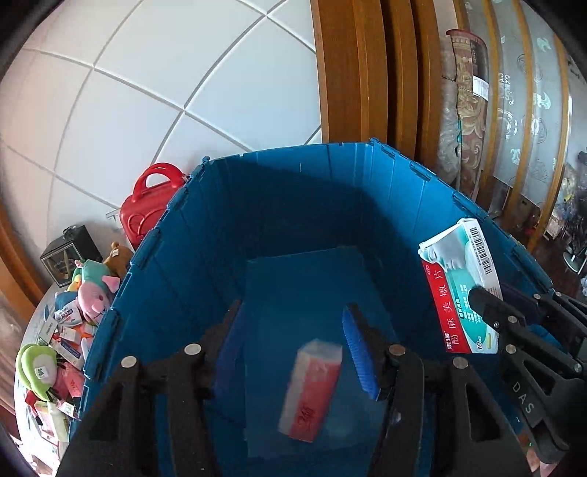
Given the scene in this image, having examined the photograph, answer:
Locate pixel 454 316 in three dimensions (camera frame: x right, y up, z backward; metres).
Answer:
(0.136, -0.057, -0.148)

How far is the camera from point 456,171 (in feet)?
2.44

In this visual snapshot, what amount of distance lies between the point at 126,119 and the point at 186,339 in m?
0.71

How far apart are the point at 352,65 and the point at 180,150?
24.04 inches

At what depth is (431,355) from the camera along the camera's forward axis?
28.8cm

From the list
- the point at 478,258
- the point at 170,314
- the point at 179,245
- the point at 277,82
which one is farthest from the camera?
the point at 277,82

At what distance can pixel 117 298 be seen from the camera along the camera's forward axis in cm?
14.3

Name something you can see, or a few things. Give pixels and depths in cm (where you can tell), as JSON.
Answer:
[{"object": "bench", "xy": [35, 323]}, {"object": "blue folding crate", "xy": [176, 257], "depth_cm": 25.2}, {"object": "small dark clock-like box", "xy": [68, 253]}, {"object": "blurred red-and-white packet", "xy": [312, 389]}, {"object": "red toy case", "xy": [147, 206], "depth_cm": 51.7}]

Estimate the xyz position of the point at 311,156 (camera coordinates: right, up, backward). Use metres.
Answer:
(0.043, 0.210, -0.486)

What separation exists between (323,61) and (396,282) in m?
0.63

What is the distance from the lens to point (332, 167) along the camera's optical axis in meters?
0.51

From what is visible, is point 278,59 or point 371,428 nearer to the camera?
point 371,428

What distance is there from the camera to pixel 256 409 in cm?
31.9

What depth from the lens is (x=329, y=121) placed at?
60.5 centimetres

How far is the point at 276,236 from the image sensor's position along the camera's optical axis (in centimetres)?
59.3

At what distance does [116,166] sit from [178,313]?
67.9cm

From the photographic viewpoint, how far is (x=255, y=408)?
1.051 feet

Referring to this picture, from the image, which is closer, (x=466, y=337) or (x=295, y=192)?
(x=466, y=337)
